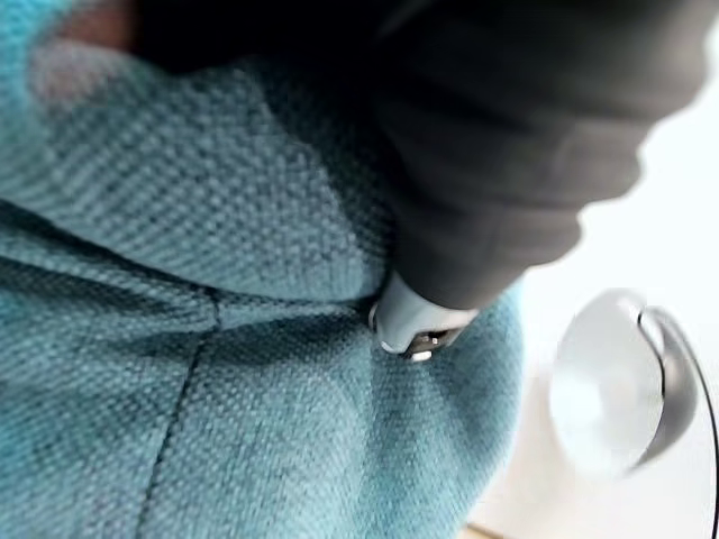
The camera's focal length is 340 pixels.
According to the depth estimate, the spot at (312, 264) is 8 centimetres from the camera.
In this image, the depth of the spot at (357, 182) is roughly 7 centimetres.
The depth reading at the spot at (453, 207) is 7 centimetres.
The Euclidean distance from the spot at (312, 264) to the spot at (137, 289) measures 4 centimetres.
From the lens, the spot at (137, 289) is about 8 centimetres away.
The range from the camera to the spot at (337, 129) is 7 centimetres.
